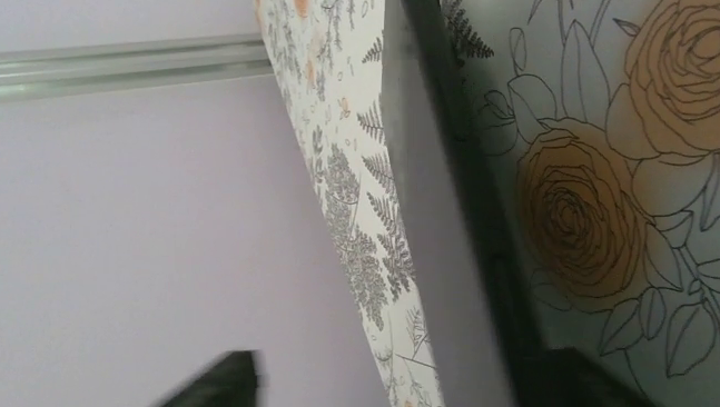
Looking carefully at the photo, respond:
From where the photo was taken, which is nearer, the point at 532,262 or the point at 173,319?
the point at 532,262

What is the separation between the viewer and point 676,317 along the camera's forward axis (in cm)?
8.2

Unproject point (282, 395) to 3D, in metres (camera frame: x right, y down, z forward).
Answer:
(-0.051, 0.126, 0.320)

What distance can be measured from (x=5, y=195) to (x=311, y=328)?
0.836 ft

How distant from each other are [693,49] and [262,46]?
1.535 feet

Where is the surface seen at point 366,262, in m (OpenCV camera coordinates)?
(0.004, 0.032, 0.263)

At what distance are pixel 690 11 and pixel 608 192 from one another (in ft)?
0.116

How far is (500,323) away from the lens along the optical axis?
0.074 m

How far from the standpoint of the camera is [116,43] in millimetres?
456

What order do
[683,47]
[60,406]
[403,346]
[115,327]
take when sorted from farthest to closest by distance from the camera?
[115,327] → [60,406] → [403,346] → [683,47]

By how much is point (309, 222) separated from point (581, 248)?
30.9cm

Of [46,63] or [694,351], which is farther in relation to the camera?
[46,63]

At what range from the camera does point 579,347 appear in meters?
0.109

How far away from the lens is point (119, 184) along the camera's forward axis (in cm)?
40.0

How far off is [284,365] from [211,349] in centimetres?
5.0

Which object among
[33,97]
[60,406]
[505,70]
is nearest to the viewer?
[505,70]

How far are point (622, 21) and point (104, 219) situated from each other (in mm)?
386

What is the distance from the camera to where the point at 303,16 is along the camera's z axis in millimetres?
289

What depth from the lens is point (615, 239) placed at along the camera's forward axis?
0.301 feet

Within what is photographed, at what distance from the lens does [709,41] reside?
0.220 feet

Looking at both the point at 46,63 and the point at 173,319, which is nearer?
the point at 173,319

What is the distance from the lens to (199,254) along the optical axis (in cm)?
37.2

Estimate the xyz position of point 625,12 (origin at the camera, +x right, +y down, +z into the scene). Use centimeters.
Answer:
(4.6, -3.3, 8.0)
